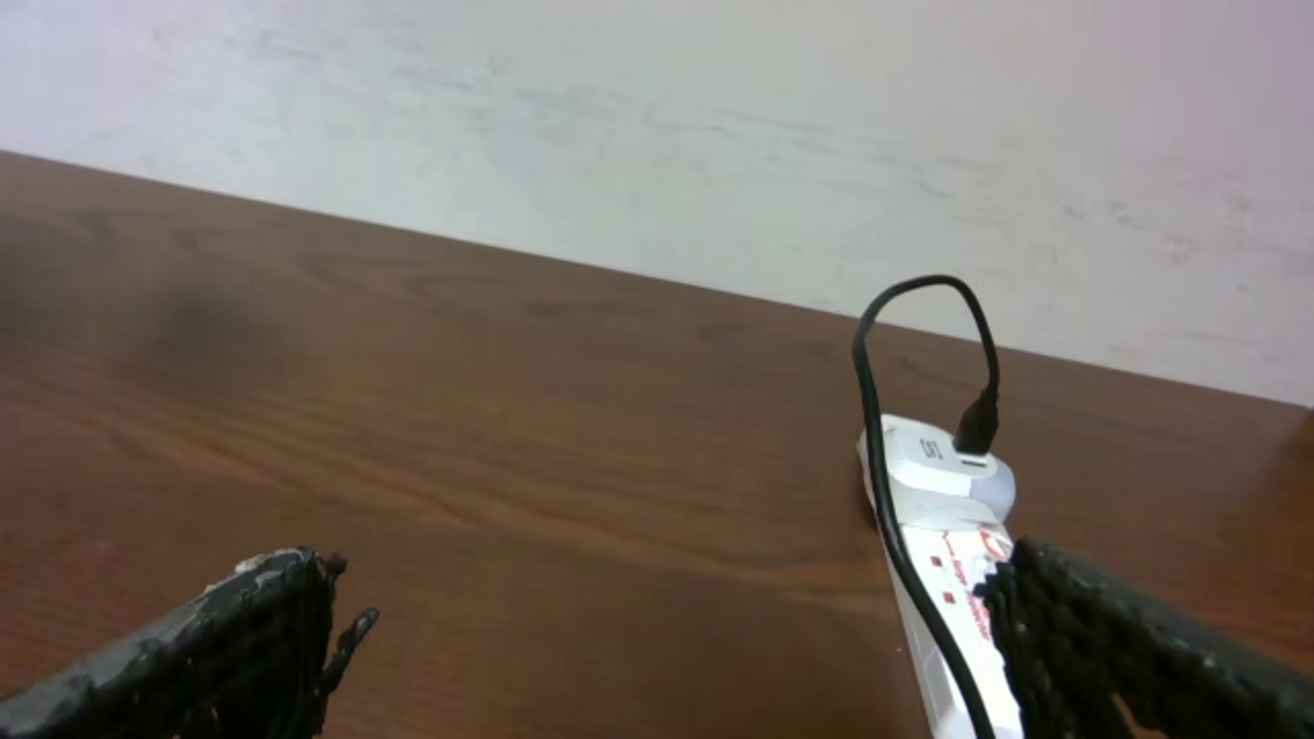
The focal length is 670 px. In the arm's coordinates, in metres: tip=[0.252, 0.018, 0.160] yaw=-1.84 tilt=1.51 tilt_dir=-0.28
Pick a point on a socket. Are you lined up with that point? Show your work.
Socket: at (935, 565)
Where the gripper would land if lowered straight down: below the image
Gap right in the image ≈ 0.149 m
Gap up in the image ≈ 0.162 m
Image right, in the arm's axes = (cos(yaw), sin(yaw)) = (cos(-1.84), sin(-1.84)) = (-0.266, -0.964)
Image up, in the arm's axes = (-sin(yaw), cos(yaw)) = (0.964, -0.266)
Move = gap right · image right + gap up · image up = 0.149 · (-0.266, -0.964) + 0.162 · (0.964, -0.266) = (0.117, -0.187) m
New position = tip + move = (0.252, 0.018) + (0.117, -0.187) = (0.369, -0.169) m
Length of the move = √(0.117² + (-0.187)²) = 0.221 m
Lined up (within 0.02 m)? 0.221 ≥ 0.02, so no
